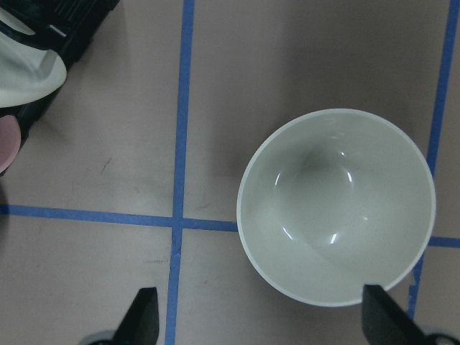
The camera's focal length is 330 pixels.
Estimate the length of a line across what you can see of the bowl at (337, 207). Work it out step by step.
Actual size ≈ 15.2 cm
Edges: (244, 249), (427, 164)
Size in pixels = √((427 − 244)² + (249 − 164)²) = 202 px
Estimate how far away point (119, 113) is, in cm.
26.7
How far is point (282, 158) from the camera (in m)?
0.27
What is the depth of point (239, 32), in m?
0.26
